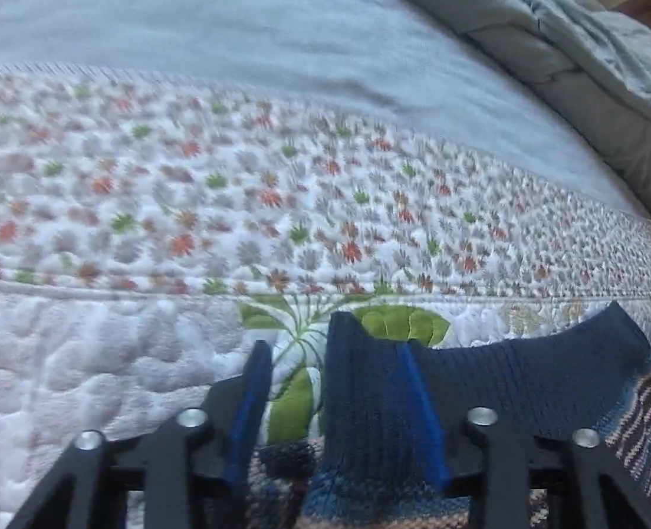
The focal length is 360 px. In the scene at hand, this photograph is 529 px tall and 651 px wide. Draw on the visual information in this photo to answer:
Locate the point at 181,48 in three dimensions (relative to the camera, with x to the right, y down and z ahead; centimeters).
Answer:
(-12.1, -17.8, 24.5)

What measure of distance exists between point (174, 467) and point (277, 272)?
145mm

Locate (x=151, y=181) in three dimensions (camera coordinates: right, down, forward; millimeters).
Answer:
(-100, -47, 188)

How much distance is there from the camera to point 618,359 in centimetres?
26.5

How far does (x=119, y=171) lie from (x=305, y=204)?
0.385 ft

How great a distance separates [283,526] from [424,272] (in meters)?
0.183

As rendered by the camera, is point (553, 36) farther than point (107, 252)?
Yes

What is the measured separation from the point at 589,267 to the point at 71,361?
49.1 centimetres

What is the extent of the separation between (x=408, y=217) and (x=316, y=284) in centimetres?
9.8

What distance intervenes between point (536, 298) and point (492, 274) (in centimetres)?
6.2

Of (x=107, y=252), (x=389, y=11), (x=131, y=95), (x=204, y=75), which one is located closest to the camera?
(x=107, y=252)

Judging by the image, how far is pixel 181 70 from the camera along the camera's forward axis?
0.235 metres

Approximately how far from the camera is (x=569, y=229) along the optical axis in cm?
36.9

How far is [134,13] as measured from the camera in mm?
239

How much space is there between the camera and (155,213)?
181 millimetres

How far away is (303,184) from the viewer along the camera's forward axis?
23.6 cm

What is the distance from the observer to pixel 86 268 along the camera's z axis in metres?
0.151

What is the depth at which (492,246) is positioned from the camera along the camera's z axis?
28.8cm

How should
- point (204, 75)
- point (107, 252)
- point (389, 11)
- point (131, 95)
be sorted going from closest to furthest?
point (107, 252) < point (131, 95) < point (204, 75) < point (389, 11)

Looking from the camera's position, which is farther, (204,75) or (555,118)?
(555,118)

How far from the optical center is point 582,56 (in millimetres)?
433

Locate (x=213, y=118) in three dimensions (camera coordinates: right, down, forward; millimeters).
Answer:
(-78, -101, 229)

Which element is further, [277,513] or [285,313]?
[285,313]
